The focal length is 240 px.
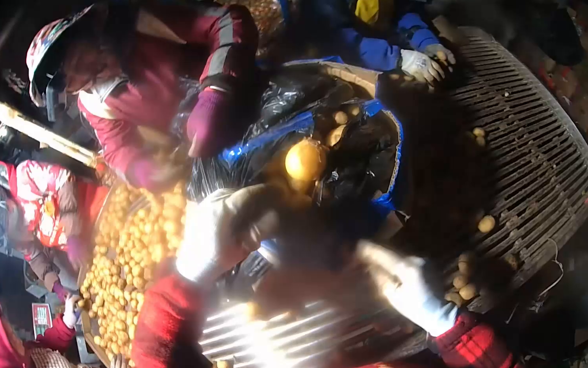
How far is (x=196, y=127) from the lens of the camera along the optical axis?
409 mm

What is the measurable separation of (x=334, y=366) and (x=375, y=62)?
2.772ft

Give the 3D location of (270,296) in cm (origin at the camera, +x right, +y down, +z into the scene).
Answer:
(-4.3, 19.2, 38.6)

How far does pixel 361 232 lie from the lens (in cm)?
33.4

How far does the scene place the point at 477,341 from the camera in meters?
0.197

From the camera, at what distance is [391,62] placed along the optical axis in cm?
61.9

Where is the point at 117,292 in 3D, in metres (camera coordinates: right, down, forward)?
(-0.706, 0.366, 0.689)

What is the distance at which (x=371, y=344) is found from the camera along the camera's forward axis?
17.81 inches

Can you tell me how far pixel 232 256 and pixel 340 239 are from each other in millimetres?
160

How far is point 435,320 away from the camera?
236mm

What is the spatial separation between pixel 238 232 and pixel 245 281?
0.179 metres

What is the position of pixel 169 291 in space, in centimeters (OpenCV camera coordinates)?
(-14.4, 11.2, 22.7)

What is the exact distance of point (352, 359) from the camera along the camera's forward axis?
17.55 inches

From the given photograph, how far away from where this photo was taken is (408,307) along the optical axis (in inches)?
10.12

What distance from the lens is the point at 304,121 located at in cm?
41.4

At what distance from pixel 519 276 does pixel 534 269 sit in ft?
0.203
